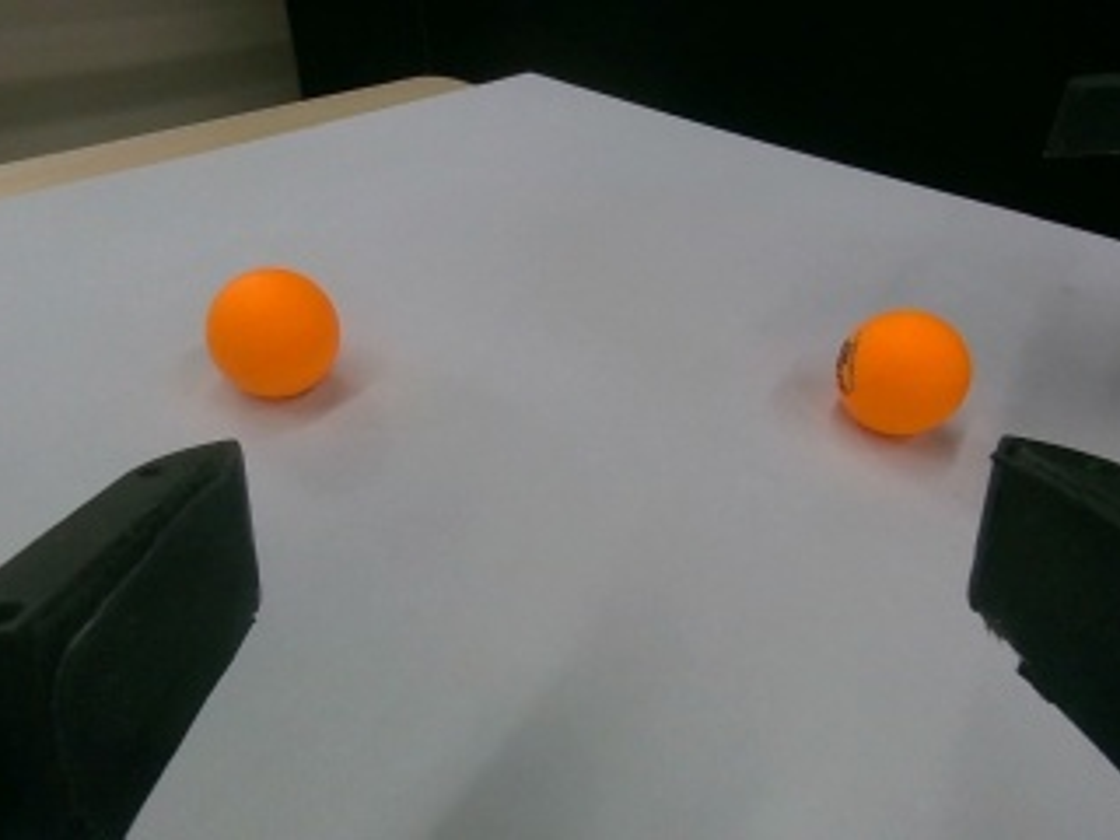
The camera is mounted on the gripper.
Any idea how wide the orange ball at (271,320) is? 3.7 centimeters
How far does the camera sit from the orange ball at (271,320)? 22.0 centimeters
